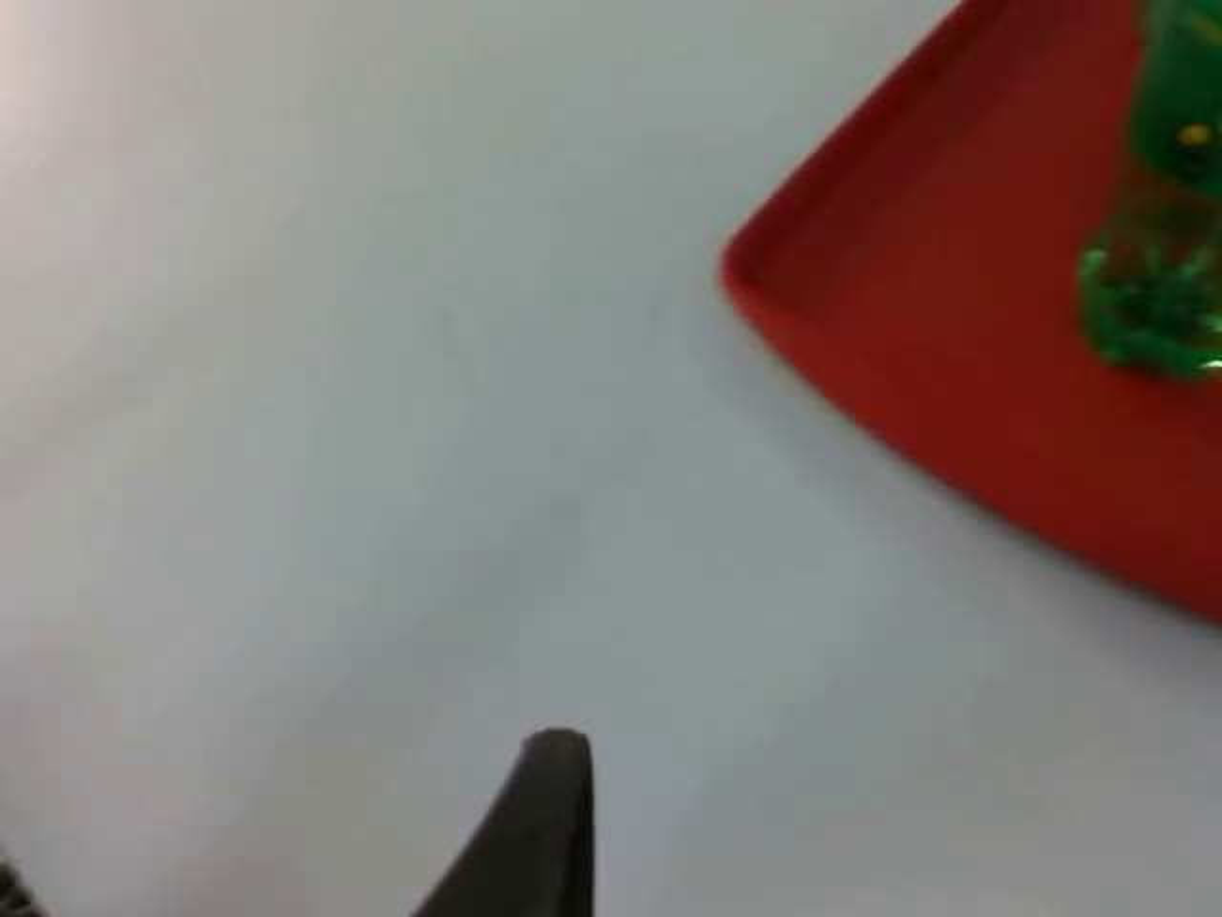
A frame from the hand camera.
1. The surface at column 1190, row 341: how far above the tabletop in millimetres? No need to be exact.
19 millimeters
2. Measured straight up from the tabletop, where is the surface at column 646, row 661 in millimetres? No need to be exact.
0 millimeters
